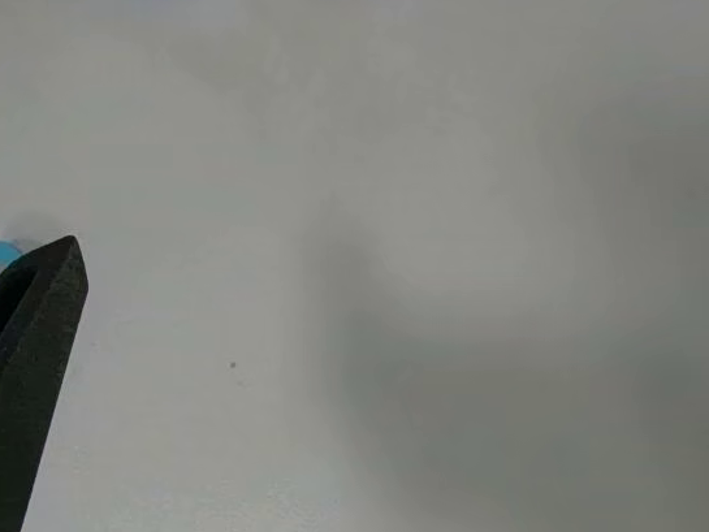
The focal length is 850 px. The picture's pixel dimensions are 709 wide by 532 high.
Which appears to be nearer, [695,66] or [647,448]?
[647,448]

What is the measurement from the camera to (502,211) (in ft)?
0.763

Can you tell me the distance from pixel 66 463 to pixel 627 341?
0.508 ft

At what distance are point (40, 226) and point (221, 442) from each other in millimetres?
84

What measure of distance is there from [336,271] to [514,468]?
7.1 cm

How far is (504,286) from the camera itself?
228 mm

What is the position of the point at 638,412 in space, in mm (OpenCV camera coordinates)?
(73, 38, 217)

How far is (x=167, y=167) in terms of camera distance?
247 millimetres

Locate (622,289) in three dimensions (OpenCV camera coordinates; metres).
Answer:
(0.071, 0.006, 0.224)

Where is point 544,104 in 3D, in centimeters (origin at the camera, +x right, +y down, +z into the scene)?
(5.3, -4.5, 23.8)

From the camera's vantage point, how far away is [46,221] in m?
0.248

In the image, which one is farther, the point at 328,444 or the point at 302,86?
the point at 302,86

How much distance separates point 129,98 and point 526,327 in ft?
0.438

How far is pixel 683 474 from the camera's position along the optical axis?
0.212 meters

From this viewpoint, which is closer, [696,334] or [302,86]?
[696,334]

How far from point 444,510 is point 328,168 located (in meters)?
0.099

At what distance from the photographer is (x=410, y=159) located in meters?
0.239

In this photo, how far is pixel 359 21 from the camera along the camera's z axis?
25.0cm

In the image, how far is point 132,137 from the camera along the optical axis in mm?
250

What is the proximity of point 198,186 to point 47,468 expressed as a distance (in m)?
0.089

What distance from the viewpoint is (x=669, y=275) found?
0.224 metres
